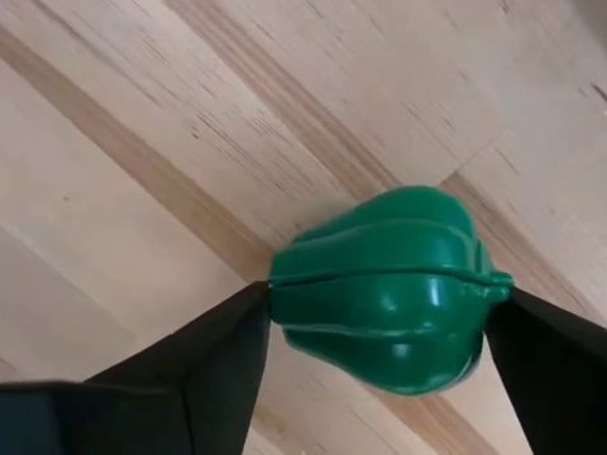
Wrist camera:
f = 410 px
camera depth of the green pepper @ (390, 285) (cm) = 8.5
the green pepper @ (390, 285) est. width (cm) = 4.9
